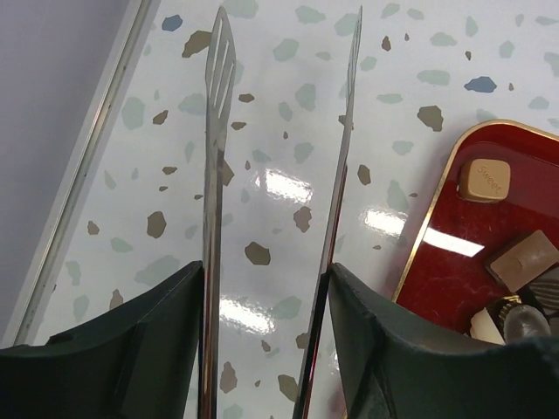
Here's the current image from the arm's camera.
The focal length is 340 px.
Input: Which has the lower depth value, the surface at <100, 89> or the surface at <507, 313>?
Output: The surface at <507, 313>
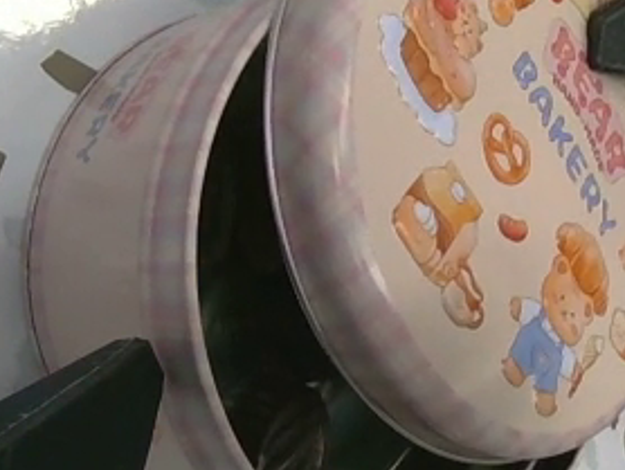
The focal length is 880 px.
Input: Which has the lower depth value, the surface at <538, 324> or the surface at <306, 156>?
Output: The surface at <306, 156>
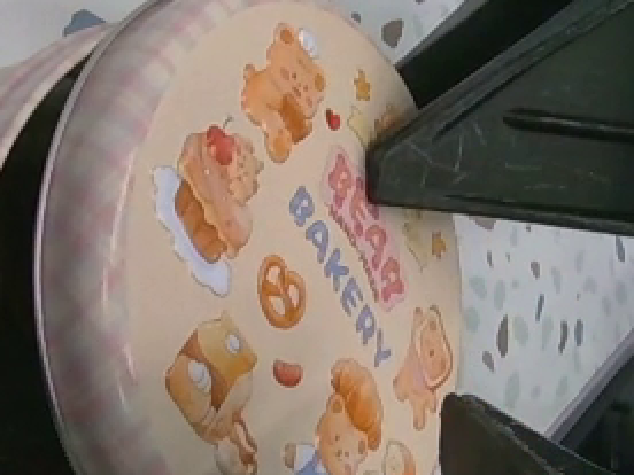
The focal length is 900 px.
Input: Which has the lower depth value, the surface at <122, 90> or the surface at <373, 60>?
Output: The surface at <122, 90>
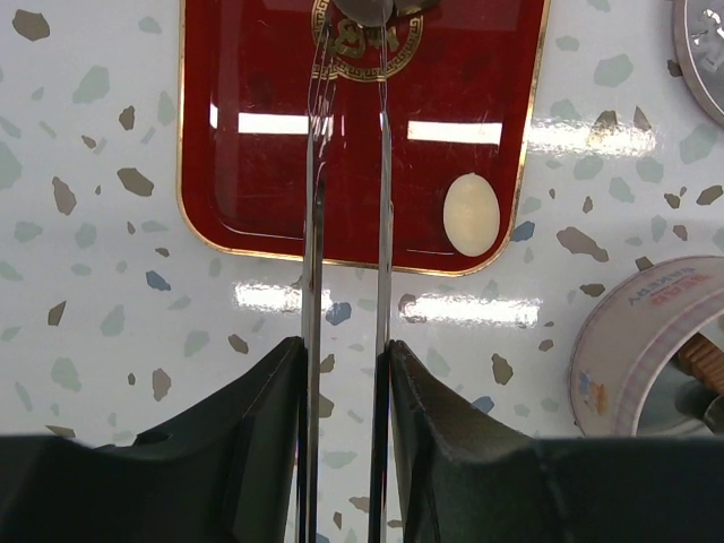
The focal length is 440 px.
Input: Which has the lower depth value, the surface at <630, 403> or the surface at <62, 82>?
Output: The surface at <630, 403>
